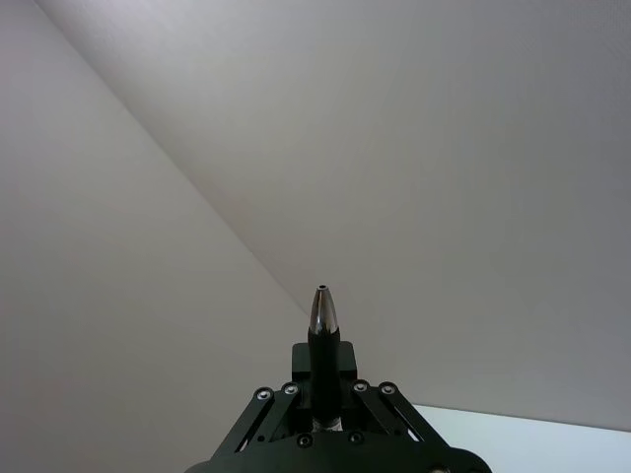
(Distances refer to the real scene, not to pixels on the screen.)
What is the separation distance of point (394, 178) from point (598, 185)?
18.5 cm

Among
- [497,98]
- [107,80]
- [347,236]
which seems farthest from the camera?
[107,80]

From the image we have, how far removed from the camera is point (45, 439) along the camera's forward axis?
1.901 feet

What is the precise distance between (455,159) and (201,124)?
0.435 meters

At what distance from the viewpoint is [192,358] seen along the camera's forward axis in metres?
0.707

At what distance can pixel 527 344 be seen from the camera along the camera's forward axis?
1.420ft

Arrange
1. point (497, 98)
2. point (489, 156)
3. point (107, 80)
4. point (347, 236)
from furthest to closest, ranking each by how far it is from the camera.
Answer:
point (107, 80) → point (347, 236) → point (489, 156) → point (497, 98)

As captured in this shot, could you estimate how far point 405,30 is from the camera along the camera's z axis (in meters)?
0.309

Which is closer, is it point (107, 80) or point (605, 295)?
point (605, 295)

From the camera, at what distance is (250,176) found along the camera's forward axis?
63.0cm

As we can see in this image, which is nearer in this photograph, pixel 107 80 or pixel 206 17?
pixel 206 17

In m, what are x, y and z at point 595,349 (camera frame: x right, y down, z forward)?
(0.274, 0.109, 0.373)

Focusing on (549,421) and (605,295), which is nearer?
(605,295)

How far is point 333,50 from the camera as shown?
36.9 cm

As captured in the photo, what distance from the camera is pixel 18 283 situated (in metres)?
0.611

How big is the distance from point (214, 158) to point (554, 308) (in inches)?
21.60

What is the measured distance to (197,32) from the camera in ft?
1.612

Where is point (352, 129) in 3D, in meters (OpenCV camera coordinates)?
(0.041, -0.115, 0.416)

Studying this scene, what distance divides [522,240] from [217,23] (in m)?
0.411

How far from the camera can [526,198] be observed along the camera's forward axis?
32.7 cm

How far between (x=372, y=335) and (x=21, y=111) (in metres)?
0.733

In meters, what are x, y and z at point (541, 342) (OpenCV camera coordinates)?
(0.246, 0.114, 0.416)

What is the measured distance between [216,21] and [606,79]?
398 mm
